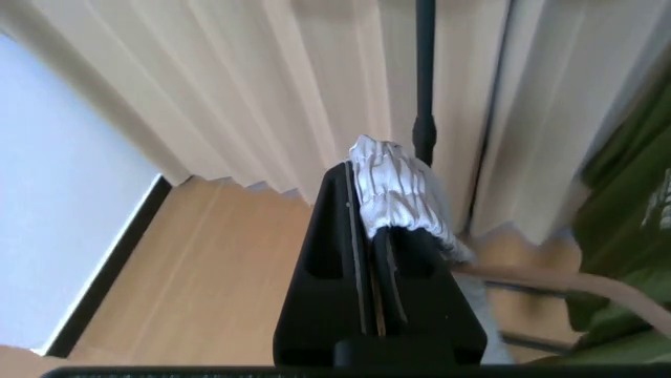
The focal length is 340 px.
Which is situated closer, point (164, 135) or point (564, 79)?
point (564, 79)

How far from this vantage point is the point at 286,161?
1.185 meters

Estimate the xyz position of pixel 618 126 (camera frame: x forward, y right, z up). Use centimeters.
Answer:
(69.1, 58.3, 12.5)

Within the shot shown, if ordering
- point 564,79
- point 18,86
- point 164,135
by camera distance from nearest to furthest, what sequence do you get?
point 564,79 < point 18,86 < point 164,135

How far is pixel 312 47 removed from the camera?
0.729m

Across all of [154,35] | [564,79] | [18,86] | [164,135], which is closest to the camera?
[564,79]

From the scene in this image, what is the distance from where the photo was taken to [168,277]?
57.90 inches

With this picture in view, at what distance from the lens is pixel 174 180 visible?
166.3 centimetres

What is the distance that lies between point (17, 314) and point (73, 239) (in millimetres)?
300

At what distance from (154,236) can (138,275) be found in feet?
0.608

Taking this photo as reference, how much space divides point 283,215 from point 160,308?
0.631 metres

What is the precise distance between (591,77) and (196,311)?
56.48 inches

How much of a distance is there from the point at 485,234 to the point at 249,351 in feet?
3.072

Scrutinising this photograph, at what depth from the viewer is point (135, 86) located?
1.150 metres

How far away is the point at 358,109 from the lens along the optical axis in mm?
897

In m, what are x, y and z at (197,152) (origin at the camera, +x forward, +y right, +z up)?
(1.416, -0.557, 0.147)

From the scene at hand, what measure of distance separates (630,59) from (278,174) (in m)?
1.076

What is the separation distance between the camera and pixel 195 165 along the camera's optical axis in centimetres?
157.4

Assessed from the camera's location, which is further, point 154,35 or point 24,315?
point 24,315

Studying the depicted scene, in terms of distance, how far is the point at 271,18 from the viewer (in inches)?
29.24

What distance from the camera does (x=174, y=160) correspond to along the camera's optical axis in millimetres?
1595

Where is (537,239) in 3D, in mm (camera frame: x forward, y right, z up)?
(1095, 662, -167)

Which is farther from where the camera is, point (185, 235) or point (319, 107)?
point (185, 235)
